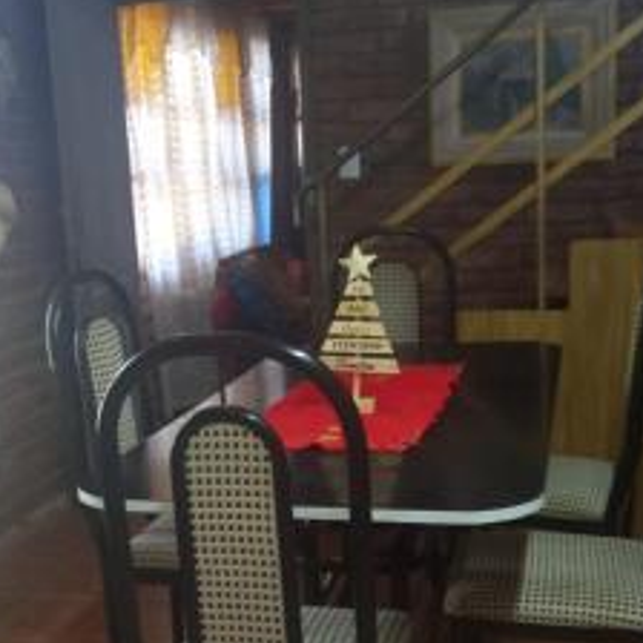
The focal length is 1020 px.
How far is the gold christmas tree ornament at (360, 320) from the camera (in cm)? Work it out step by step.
Opposite edges: (342, 258), (374, 412)
True span ~ 31.8 cm
Span in the image = sqrt((374 - 342)**2 + (412 - 258)**2) = 157 px
Distance = focal length * true span / span in the image = 1020 * 31.8 / 157 = 206.6 cm
